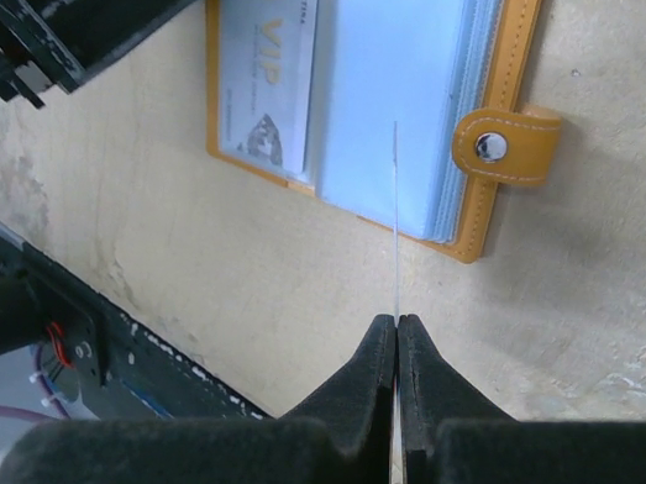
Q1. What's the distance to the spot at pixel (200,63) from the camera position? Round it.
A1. 28 centimetres.

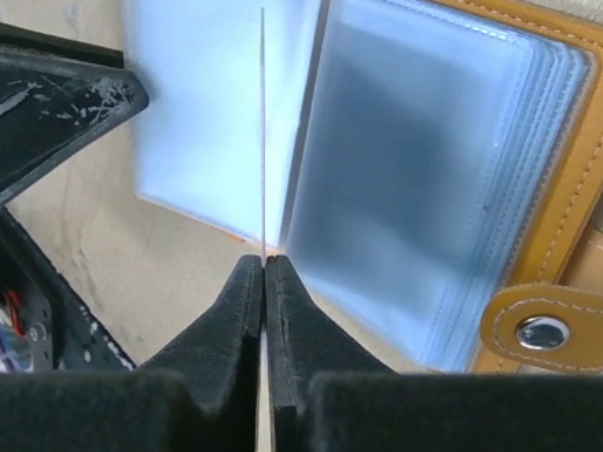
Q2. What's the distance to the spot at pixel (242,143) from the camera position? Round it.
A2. 19 centimetres.

